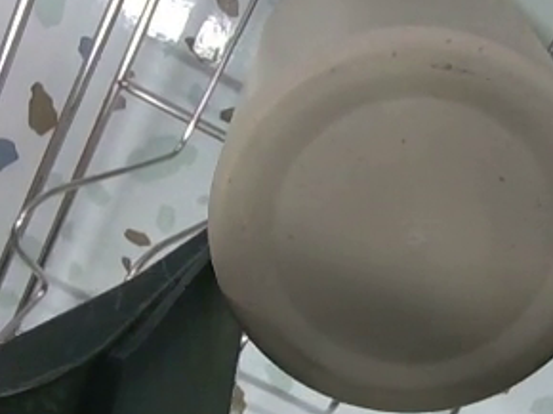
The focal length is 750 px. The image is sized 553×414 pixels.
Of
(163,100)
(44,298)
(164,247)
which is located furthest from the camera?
(44,298)

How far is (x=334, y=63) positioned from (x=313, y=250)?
2.8cm

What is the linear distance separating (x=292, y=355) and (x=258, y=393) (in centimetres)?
20.9

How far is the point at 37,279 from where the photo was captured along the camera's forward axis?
322 mm

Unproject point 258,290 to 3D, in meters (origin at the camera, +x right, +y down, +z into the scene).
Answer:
(-0.002, 0.012, 0.116)

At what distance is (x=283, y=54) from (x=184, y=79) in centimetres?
17.2

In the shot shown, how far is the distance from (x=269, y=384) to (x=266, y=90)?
0.231m

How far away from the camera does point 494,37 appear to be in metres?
0.101

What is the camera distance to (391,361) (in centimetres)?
11.6

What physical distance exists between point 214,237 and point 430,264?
1.26 inches

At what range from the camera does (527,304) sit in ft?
0.356

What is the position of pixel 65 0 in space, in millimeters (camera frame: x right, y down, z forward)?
(-73, -73, 277)

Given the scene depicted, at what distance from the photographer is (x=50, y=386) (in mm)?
77

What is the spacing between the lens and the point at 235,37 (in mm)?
268

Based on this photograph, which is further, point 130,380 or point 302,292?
point 302,292

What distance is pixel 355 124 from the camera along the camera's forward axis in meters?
0.103

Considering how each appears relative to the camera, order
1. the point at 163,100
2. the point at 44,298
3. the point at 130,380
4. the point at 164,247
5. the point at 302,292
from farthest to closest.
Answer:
the point at 44,298 > the point at 164,247 > the point at 163,100 > the point at 302,292 > the point at 130,380

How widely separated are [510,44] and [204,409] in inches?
2.84

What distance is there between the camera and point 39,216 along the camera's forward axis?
0.312m

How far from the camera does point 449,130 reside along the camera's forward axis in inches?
3.97

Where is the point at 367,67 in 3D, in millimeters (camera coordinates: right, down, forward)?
(12, -19, 100)

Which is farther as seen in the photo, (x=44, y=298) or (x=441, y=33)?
(x=44, y=298)

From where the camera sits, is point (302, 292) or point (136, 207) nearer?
point (302, 292)
